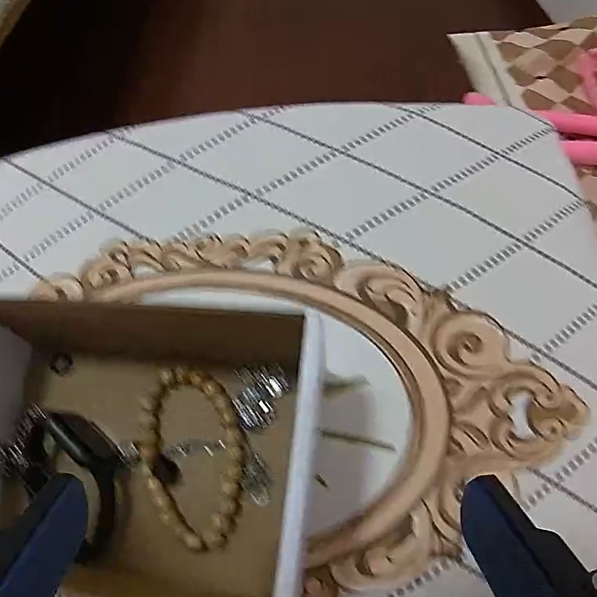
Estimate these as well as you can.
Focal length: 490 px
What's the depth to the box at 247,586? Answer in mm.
210
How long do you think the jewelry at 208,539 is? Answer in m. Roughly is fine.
0.09
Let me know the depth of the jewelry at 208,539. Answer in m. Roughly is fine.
0.22
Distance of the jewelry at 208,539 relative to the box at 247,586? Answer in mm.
29
